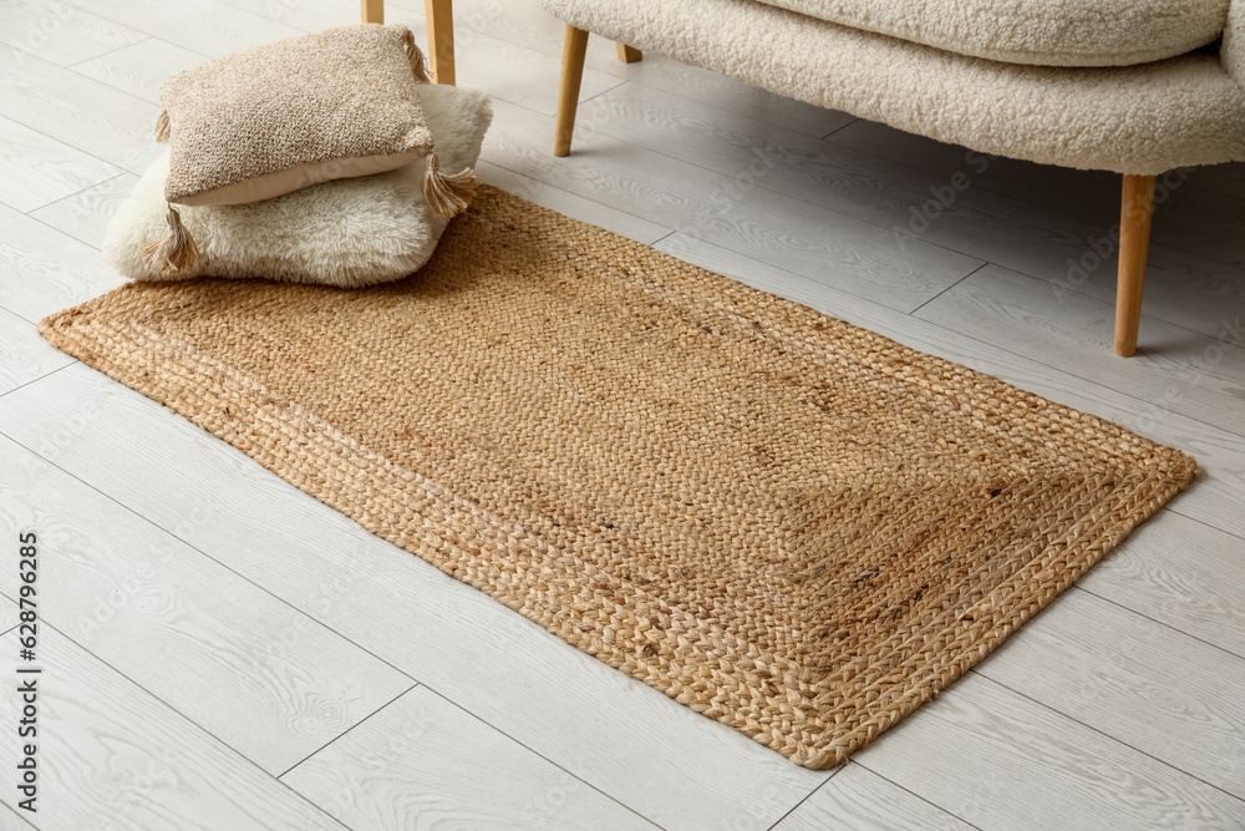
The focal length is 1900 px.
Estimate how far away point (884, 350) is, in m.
2.106
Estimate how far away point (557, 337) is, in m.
2.141
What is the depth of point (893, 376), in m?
2.070
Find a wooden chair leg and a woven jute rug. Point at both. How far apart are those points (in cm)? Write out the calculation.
Wooden chair leg: pixel (1132, 258), depth ≈ 204.8 cm
Woven jute rug: pixel (659, 459), depth ≈ 196.0 cm
Difference across the image ≈ 55.6 cm
Depth difference = 204.8 − 196.0 = 8.8 cm
Total distance = √(difference across the image² + depth difference²) = √(55.6² + 8.8²) = 56.3 cm
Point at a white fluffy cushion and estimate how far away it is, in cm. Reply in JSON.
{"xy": [314, 216], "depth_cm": 218.9}
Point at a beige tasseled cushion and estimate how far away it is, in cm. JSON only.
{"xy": [296, 126], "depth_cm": 216.3}
